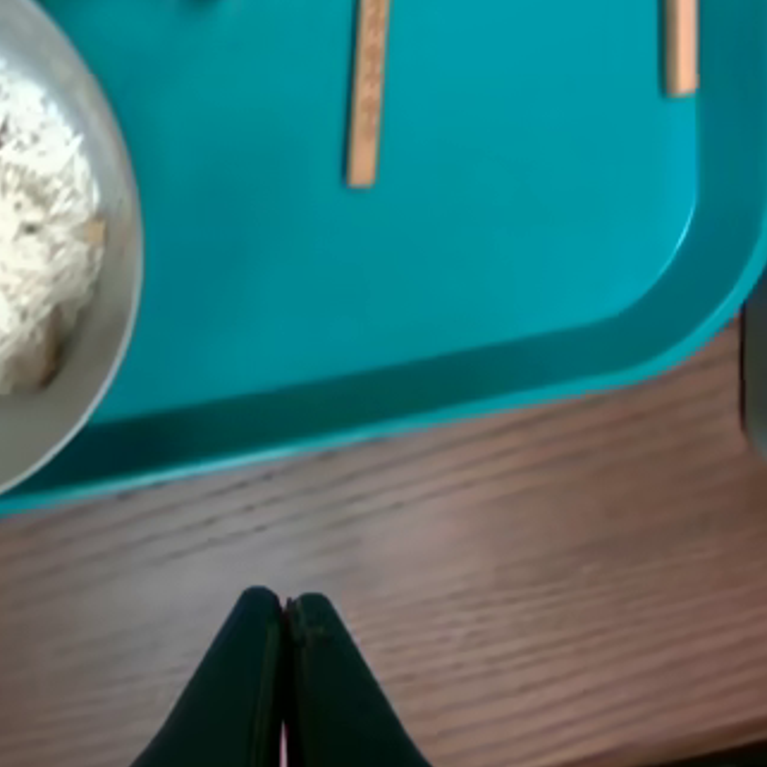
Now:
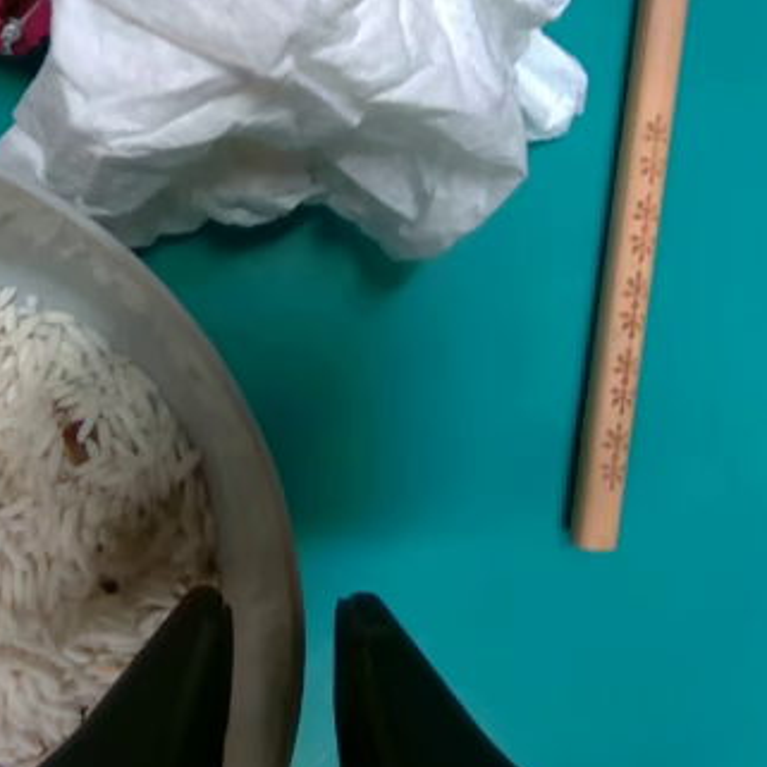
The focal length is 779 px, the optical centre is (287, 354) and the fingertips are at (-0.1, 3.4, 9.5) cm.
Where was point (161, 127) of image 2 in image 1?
out of view
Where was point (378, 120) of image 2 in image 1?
out of view
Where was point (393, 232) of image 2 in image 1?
out of view
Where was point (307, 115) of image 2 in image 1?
out of view
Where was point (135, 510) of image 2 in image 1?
[40, 179]
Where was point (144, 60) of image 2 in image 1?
out of view
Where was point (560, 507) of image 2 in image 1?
[337, 159]
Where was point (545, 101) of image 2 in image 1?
out of view
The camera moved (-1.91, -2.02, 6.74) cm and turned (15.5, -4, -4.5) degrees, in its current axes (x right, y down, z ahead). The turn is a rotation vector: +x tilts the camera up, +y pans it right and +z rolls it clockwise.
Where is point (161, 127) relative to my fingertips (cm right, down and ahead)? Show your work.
Same point in image 1: out of view, so can't triangulate
Depth by eye ~ 8.6 cm
Right of the camera = (x - centre x) * depth / focal length = (161 - 287) * 8.6 / 779 = -1.4 cm
Down from the camera = (y - centre y) * depth / focal length = (127 - 354) * 8.6 / 779 = -2.5 cm
From the fingertips = (right, down, depth) - fingertips = (-1.4, -2.5, 8.6) - (-0.1, 3.4, 9.5) = (-1.3, -5.9, -0.9) cm
Between the fingers? no
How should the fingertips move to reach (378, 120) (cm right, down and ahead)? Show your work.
Same point in image 1: out of view, so can't triangulate
Depth by eye ~ 8.9 cm
Right of the camera = (x - centre x) * depth / focal length = (378 - 287) * 8.9 / 779 = 1.0 cm
Down from the camera = (y - centre y) * depth / focal length = (120 - 354) * 8.9 / 779 = -2.7 cm
From the fingertips = (right, down, depth) - fingertips = (1.0, -2.7, 8.9) - (-0.1, 3.4, 9.5) = (1.1, -6.1, -0.6) cm
Between the fingers? no
